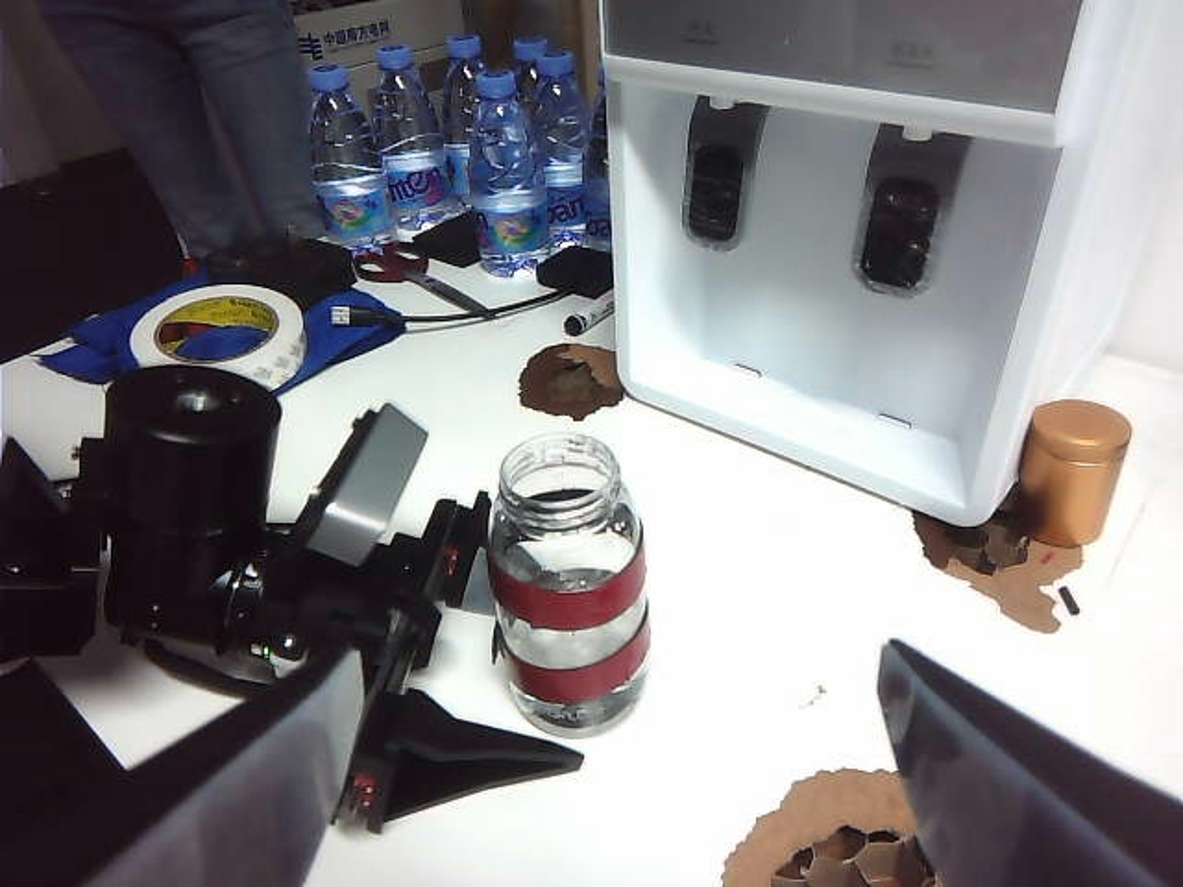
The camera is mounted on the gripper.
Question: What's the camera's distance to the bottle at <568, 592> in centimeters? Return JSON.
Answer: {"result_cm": 32.0}

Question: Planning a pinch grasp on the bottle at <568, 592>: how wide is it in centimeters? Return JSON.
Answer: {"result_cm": 6.1}

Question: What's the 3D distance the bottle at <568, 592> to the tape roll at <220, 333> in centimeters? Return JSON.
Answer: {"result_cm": 45.1}

